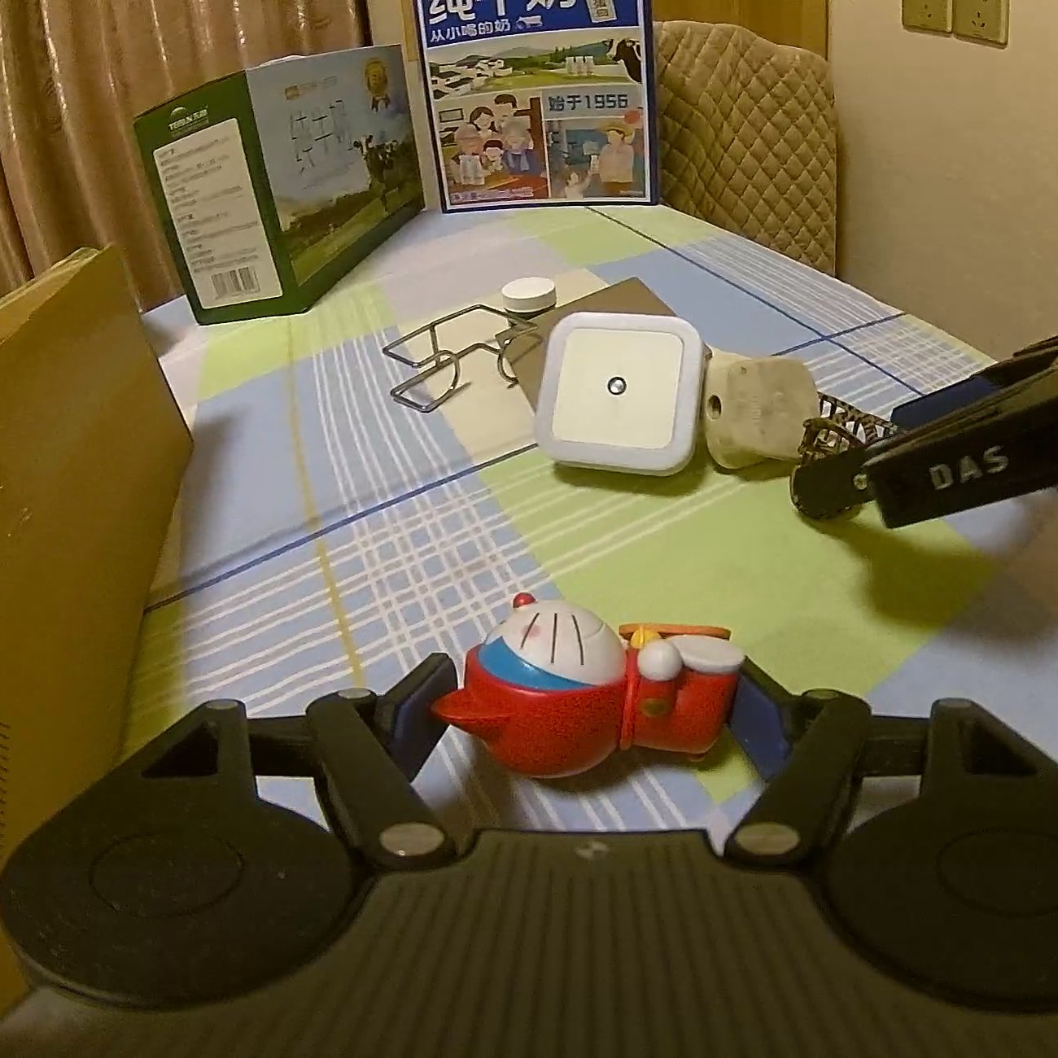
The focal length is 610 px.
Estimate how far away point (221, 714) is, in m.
0.082
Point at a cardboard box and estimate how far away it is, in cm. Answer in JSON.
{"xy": [282, 170], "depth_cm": 34.9}
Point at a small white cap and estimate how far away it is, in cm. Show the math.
Location: (526, 295)
Edges: (503, 300), (556, 289)
Size in pixels = sqrt((556 - 503)^2 + (300 - 289)^2) = 54 px
Real size ≈ 3.0 cm
Depth = focal length * real size / size in pixels = 610 * 3.0 / 54 = 33.9 cm
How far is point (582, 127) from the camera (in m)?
0.494
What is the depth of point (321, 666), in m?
0.193
